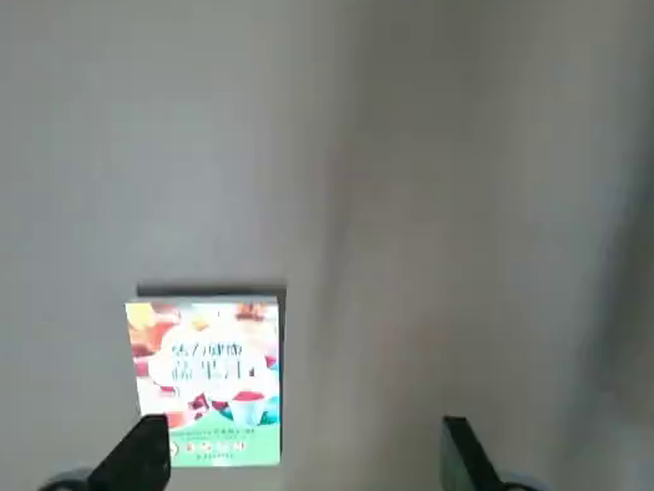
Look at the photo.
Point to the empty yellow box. Empty yellow box not found
Quick one: depth of the point at <531, 274> in m? Leave out the unit. 0.62
Compute the depth of the point at <264, 339> in camera coordinates. I need it in m. Leave out the unit. 0.57
Could you estimate how far the colourful book is from the camera in m? Leave out the unit. 0.59
